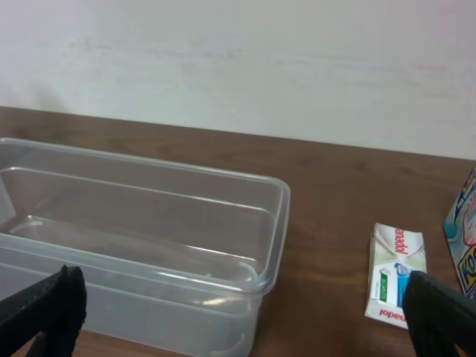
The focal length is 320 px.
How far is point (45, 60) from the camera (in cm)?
63.5
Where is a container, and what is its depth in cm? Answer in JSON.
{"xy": [169, 228], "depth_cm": 34.8}
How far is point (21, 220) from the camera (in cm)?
36.9
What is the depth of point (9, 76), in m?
0.668
